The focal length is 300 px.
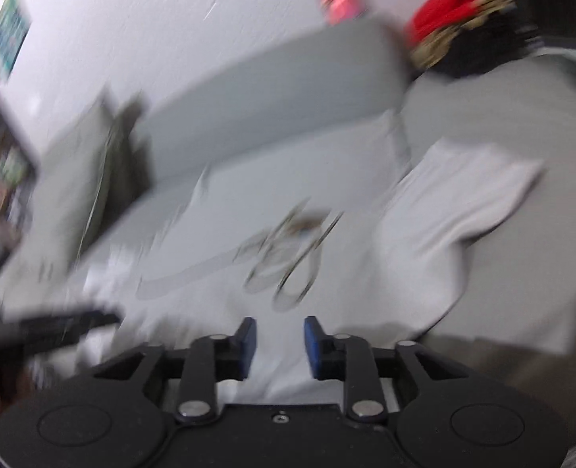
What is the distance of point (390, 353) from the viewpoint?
0.09m

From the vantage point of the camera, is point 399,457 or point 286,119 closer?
point 399,457

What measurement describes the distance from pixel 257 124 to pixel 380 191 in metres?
0.45

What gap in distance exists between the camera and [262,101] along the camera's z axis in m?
0.67

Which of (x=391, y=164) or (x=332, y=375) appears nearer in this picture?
(x=332, y=375)

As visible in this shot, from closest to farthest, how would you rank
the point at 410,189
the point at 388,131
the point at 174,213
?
1. the point at 410,189
2. the point at 388,131
3. the point at 174,213

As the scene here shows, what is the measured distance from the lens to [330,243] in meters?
0.29

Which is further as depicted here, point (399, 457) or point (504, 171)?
point (504, 171)

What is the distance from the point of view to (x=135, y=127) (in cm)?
89.1

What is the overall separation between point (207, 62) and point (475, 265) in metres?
0.90

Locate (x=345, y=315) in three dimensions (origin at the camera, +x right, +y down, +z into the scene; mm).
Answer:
(44, 61, 214)

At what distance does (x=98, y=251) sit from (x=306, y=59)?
27.34 inches

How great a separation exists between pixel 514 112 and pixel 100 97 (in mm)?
1154

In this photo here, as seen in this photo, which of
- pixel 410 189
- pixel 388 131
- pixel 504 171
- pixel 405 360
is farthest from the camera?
pixel 388 131

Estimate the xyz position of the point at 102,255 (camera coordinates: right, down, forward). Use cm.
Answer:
(-44.9, 4.5, 61.0)

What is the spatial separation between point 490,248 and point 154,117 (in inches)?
38.07

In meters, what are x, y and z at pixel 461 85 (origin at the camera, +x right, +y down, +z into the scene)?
(0.271, -0.238, 0.359)

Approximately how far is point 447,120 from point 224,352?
0.39 m

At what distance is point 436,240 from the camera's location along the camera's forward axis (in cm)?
20.8

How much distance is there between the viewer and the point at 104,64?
847mm

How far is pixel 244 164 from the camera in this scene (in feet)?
2.11

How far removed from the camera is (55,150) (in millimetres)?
1034

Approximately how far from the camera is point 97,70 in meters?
0.88
